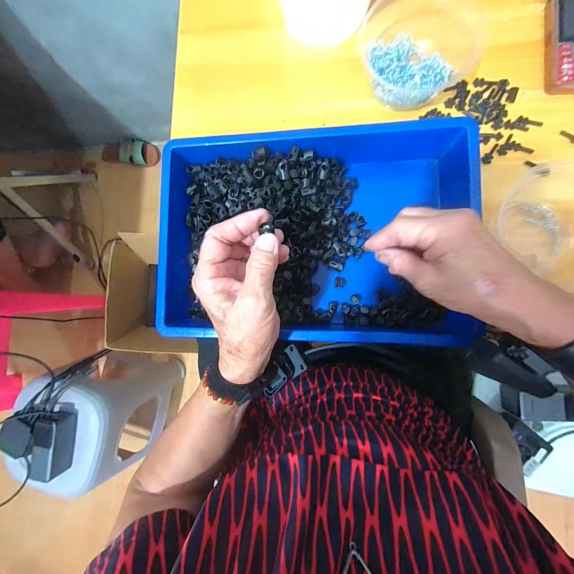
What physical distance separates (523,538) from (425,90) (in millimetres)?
466

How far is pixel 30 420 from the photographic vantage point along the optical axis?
572mm

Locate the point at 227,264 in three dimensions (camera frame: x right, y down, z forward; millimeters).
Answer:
(-53, -20, 221)

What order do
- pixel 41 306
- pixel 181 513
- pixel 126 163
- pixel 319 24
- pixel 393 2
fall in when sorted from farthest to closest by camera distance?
1. pixel 126 163
2. pixel 41 306
3. pixel 319 24
4. pixel 393 2
5. pixel 181 513

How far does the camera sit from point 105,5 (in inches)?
19.36

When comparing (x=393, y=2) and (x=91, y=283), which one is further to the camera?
(x=91, y=283)

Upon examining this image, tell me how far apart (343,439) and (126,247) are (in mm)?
725

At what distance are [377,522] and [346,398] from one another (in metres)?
0.124

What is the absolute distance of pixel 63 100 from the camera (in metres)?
0.782

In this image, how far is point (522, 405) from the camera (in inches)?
18.44

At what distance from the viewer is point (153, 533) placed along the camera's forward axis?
209 mm

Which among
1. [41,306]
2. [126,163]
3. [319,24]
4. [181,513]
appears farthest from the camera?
[126,163]

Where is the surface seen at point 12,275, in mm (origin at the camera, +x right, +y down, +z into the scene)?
(-877, -36, 796)

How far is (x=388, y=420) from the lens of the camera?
0.950 ft

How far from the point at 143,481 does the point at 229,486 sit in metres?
0.098

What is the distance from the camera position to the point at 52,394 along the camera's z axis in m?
0.593

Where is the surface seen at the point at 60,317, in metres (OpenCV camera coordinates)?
(-0.796, 0.106, 0.875)

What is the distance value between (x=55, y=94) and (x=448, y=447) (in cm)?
127.3

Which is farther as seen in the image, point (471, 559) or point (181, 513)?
point (181, 513)

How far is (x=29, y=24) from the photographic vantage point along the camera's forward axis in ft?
1.773

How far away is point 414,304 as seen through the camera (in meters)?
0.310

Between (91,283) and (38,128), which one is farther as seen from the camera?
(91,283)

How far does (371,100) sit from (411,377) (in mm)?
405
